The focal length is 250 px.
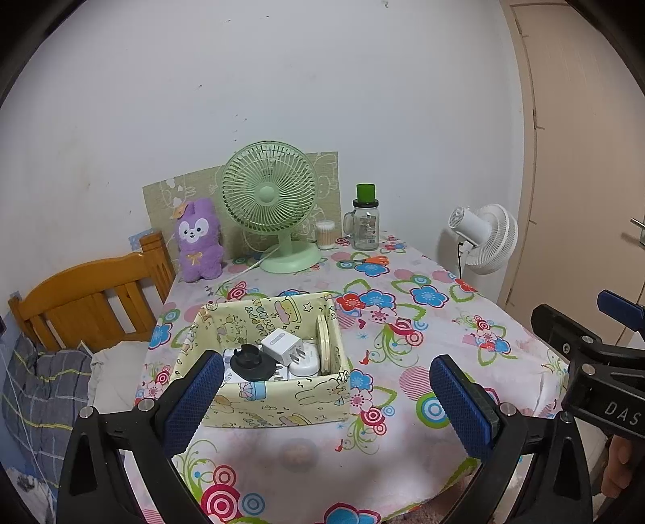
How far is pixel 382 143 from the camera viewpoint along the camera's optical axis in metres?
0.709

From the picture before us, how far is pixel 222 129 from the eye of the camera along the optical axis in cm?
54.9

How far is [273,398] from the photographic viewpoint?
223mm

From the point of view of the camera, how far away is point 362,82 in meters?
0.587

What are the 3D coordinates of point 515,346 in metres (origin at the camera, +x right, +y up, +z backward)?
(0.338, -0.115, -0.334)

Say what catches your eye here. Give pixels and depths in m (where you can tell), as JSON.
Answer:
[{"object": "green lid", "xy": [366, 193], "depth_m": 0.634}, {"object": "wooden headboard", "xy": [93, 298]}, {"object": "black round cap", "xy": [251, 362], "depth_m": 0.310}, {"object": "flowered tablecloth", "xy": [423, 335], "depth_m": 0.394}, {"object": "pale yellow fabric box", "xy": [278, 407], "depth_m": 0.234}, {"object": "cotton-swab jar", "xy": [325, 235], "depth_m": 0.719}]

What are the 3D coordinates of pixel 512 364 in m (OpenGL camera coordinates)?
(0.304, -0.134, -0.302)

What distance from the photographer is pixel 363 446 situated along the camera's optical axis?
0.241m

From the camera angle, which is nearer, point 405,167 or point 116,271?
point 116,271

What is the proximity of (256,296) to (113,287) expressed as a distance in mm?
547

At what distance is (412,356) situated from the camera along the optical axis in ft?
1.174

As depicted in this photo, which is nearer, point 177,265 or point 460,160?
point 177,265

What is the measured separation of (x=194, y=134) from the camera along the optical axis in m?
0.527

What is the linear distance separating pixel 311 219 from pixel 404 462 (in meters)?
0.691

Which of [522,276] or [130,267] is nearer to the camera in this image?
[130,267]

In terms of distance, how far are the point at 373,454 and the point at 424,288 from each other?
0.375 metres

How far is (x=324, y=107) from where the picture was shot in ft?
1.981

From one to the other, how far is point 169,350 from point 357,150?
29.20 inches
